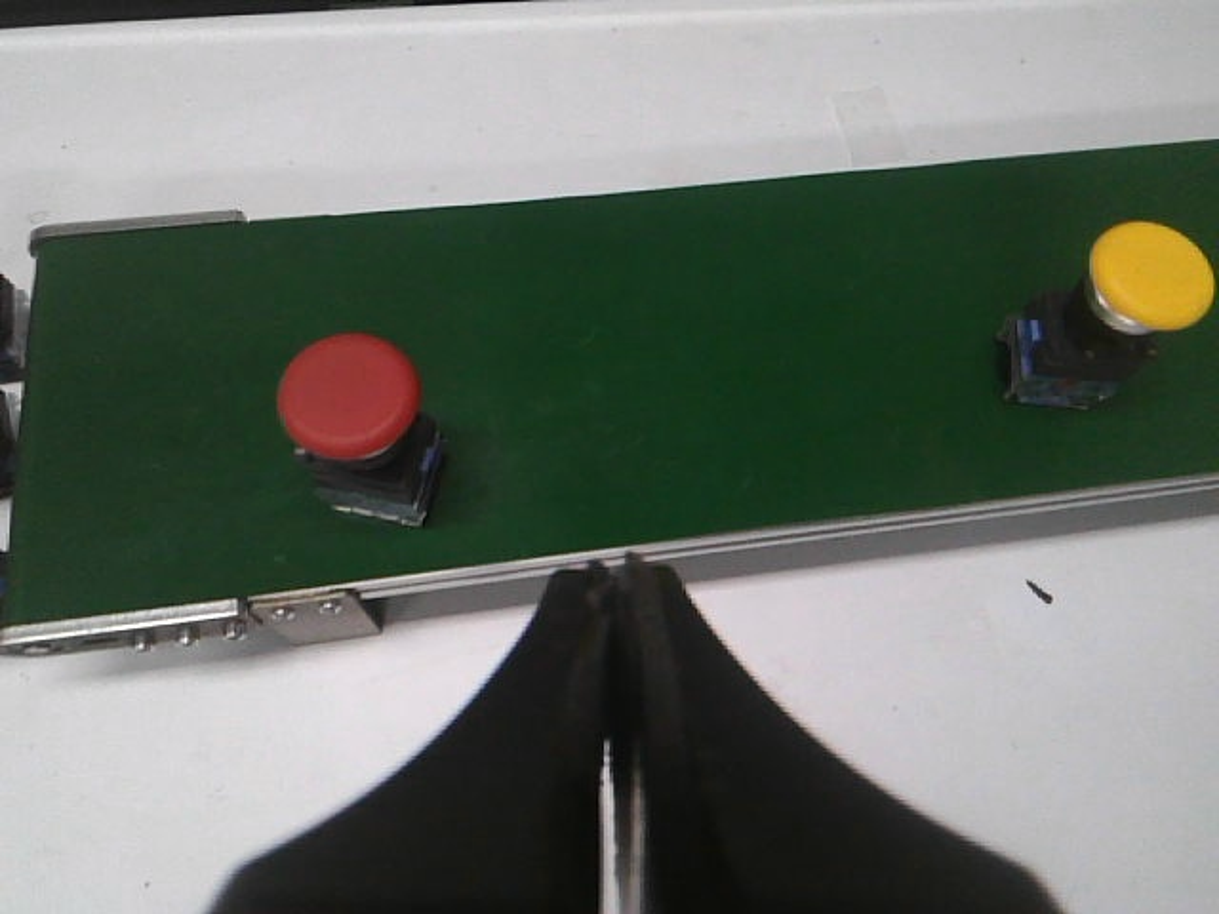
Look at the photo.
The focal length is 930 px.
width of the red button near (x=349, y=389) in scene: 4.0 centimeters
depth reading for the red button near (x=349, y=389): 27.4 centimeters
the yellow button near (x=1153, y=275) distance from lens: 29.5 centimeters
